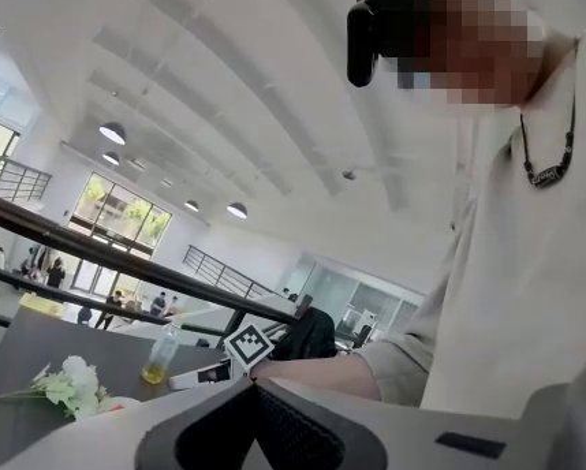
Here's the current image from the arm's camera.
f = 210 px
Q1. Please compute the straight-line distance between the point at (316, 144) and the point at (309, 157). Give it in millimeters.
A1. 294 mm

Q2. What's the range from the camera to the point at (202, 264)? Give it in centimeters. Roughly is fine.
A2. 608 cm

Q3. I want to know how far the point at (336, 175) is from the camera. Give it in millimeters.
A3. 4193 mm

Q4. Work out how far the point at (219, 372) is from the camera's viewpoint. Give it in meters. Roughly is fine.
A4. 0.27 m

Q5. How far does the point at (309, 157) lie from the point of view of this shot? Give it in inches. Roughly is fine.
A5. 155 in

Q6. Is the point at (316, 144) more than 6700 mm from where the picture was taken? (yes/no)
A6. no

